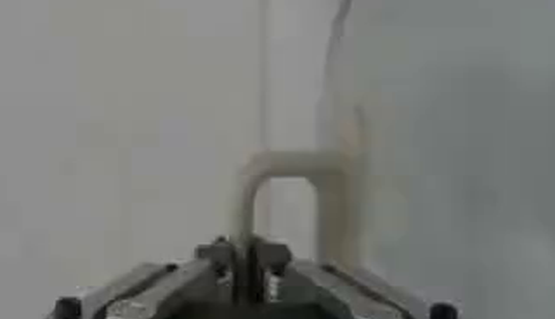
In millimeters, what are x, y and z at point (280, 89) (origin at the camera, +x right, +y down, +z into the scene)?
(1, -70, 564)

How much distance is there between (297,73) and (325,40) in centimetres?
6.8

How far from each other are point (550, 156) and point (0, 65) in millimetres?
454

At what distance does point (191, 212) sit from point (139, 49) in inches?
6.80

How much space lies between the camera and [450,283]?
0.318 meters

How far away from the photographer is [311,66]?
18.79 inches

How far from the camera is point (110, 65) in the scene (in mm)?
527

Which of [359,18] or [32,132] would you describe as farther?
[32,132]

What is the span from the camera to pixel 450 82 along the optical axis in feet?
0.975

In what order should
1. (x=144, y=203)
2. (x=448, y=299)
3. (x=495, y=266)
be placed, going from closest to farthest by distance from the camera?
(x=495, y=266) → (x=448, y=299) → (x=144, y=203)

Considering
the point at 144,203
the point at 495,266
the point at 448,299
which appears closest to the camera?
the point at 495,266

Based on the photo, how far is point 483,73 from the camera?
0.889 ft

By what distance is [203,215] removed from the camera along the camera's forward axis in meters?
0.589

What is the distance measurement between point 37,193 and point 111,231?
0.082 metres

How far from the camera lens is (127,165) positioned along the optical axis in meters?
0.555

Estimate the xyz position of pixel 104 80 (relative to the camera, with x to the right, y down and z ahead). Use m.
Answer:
(-0.166, -0.075, 0.529)

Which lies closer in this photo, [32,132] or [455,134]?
[455,134]

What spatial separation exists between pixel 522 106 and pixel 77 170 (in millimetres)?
418

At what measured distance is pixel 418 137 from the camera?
1.092 feet

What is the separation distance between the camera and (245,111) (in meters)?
0.575

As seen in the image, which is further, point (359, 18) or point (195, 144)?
point (195, 144)

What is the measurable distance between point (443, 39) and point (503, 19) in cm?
4.7

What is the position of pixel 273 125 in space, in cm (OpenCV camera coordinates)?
(-0.6, -3.5, 58.8)
